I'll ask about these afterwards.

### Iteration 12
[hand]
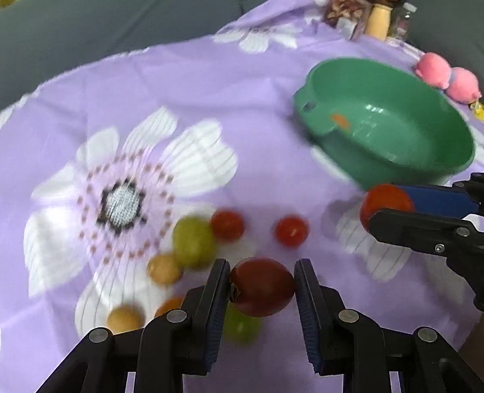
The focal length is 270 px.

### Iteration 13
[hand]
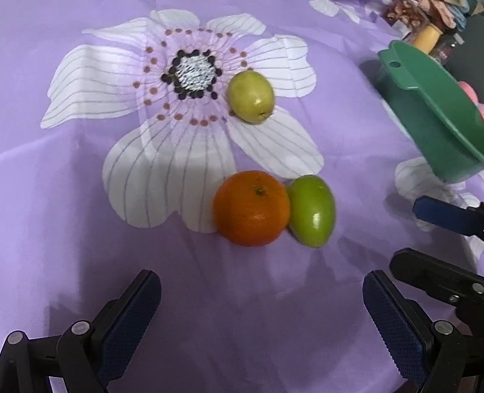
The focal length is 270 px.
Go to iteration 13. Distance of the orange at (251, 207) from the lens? 133 millimetres
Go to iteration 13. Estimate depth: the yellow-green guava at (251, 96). 184 millimetres
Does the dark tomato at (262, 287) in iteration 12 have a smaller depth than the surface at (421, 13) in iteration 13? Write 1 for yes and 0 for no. 1
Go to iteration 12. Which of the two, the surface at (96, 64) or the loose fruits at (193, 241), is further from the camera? the surface at (96, 64)
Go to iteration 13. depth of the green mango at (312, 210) 148 millimetres
